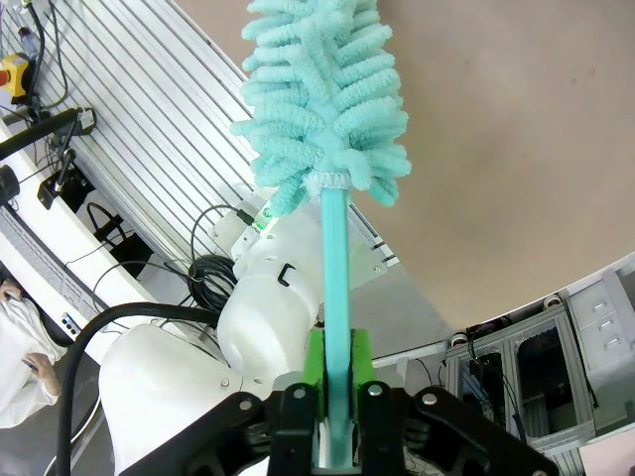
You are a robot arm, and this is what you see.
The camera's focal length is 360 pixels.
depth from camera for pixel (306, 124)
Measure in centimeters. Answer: 12.1 cm.
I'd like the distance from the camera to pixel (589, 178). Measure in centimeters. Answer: Roughly 27.6 cm from the viewpoint.
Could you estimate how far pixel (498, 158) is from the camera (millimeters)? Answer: Around 305 mm.
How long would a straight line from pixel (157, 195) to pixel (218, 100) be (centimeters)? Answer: That's roughly 22.2 cm.
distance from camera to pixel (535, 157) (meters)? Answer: It's about 0.289 m away.
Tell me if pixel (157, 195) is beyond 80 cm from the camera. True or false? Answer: false
